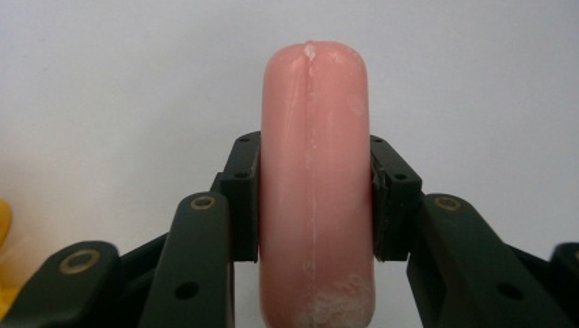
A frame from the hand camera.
(1) What's the z-distance of the spot at <107, 108> from the camera, in centimetres? Just the number.
Solution: 18.3
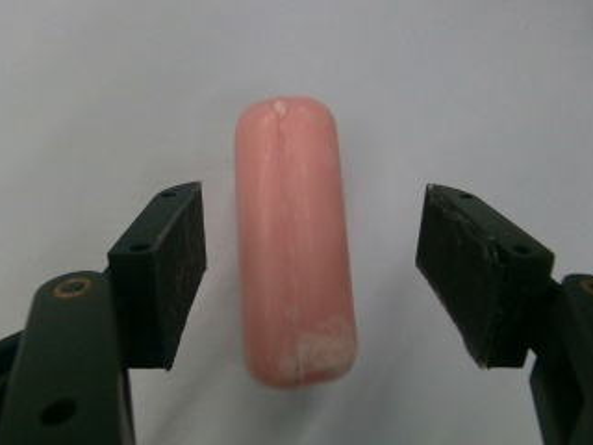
(2) What's the z-distance of the spot at <265, 334> from the camera, in centimetres? Just the number.
Solution: 9.9
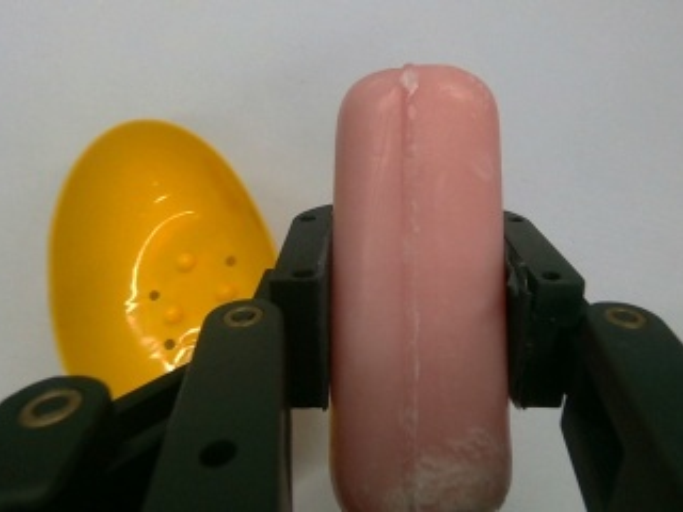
(3) What's the z-distance of the spot at <654, 306> from the camera, in centimetres? Just the number.
Solution: 20.2
